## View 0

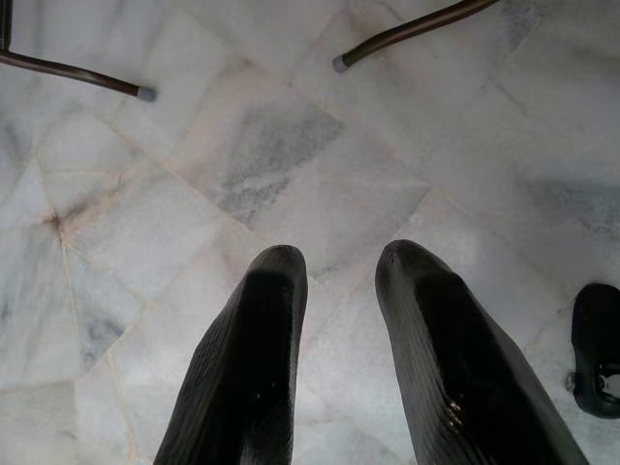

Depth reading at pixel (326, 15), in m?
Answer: About 0.698 m.
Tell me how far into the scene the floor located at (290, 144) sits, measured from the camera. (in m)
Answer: About 0.701 m.
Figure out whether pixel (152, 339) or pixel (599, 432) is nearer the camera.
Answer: Pixel (599, 432).
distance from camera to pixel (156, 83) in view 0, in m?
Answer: About 0.774 m.
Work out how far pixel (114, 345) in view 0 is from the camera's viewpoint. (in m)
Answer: About 0.757 m.
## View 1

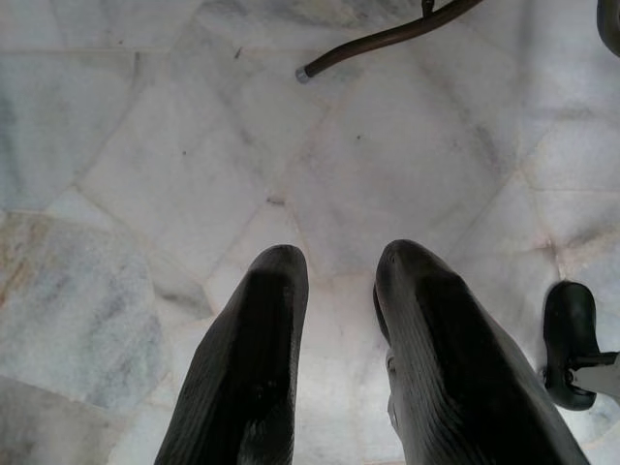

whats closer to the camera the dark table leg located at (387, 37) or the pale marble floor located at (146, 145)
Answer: The dark table leg.
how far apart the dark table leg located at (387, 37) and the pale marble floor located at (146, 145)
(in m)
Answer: About 0.471 m.
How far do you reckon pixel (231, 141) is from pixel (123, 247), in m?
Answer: About 0.284 m.
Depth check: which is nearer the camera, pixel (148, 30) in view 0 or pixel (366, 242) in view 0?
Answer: Pixel (366, 242) in view 0.
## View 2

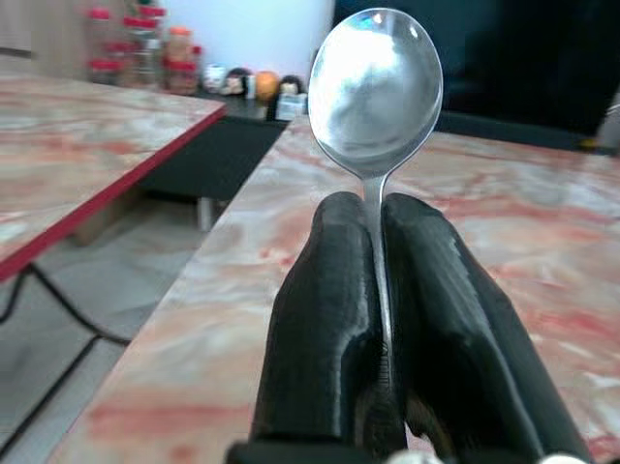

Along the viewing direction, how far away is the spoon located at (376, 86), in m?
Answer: About 0.122 m.
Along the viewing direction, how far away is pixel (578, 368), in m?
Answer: About 0.273 m.
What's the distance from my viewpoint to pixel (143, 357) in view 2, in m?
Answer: About 0.245 m.
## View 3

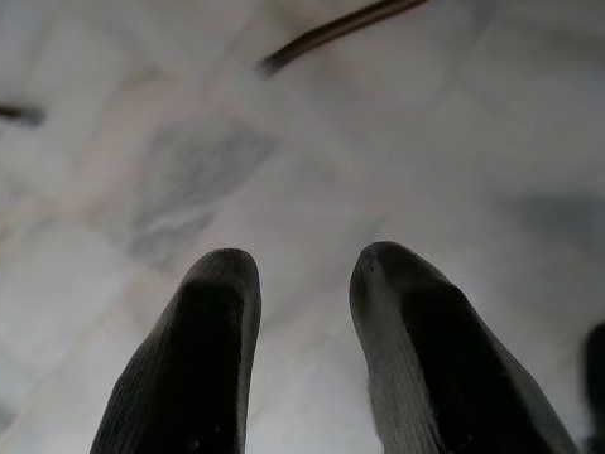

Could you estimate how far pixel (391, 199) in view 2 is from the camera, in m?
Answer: About 0.094 m.
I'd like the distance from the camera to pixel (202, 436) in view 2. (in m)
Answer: About 0.203 m.
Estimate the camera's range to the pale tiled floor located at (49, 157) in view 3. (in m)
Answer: About 0.786 m.
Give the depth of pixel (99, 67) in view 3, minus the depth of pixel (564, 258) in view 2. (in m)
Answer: 0.378 m.
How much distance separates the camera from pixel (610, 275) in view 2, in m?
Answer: About 0.399 m.
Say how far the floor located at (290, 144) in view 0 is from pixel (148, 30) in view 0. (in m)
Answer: About 0.404 m.
